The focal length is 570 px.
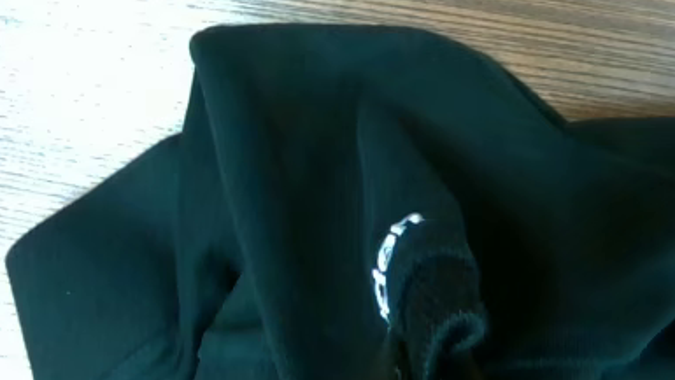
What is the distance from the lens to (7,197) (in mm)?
233

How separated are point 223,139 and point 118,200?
0.168 feet

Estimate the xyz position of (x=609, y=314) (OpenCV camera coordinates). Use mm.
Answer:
(95, 44, 190)

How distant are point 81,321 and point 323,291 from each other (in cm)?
9.1

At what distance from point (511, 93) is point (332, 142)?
6.9 cm

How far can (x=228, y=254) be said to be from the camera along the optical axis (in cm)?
21.5

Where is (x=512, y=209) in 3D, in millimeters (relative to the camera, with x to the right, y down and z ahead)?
(63, 7, 198)

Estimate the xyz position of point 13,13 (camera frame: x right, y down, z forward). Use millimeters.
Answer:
(-114, -63, 217)

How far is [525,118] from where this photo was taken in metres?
0.201

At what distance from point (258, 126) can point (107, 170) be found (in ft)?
0.216

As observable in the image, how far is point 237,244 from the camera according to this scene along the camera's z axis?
0.212 m

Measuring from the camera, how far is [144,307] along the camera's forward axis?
0.717ft

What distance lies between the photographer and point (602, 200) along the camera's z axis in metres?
0.196

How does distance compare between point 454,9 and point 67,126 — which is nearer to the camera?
point 454,9

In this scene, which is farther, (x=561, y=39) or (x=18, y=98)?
(x=18, y=98)

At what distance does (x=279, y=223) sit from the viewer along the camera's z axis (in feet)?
0.644

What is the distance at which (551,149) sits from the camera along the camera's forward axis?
19.9 cm

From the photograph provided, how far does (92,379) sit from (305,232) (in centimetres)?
9.5

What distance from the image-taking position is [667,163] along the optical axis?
198mm

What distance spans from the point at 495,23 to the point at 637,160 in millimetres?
74
